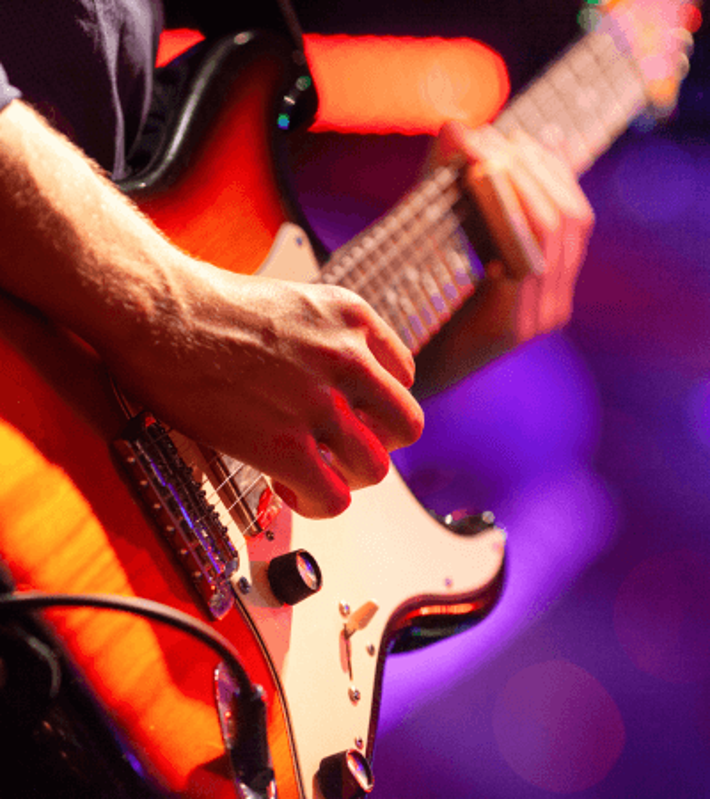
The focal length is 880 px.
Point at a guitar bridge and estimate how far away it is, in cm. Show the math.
Position in the image: (180, 510)
Edge pixels: (132, 419), (231, 606)
Apparent span = √((231 − 132)² + (606 − 419)²) = 212 px
Physical span ≈ 9.0 cm
Depth = focal length × physical span / apparent span = 880 × 9.0 / 212 = 37.4 cm
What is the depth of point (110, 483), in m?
0.356
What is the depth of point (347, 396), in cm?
39.4
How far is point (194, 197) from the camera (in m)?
0.462
